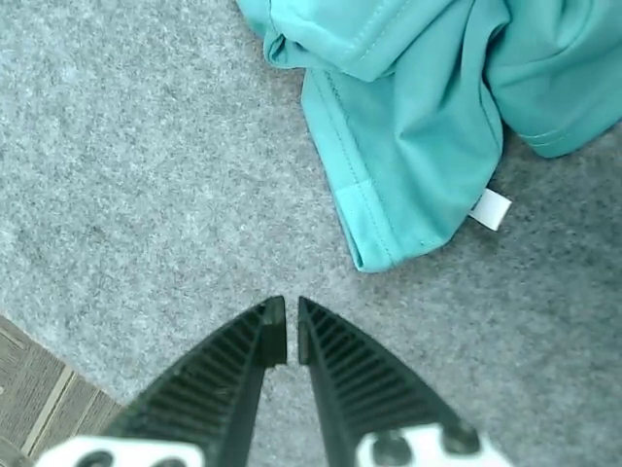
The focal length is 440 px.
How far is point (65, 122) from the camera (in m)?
0.229
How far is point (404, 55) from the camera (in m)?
0.162
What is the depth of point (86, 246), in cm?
23.6
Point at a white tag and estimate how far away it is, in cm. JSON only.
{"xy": [492, 209], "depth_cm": 18.0}
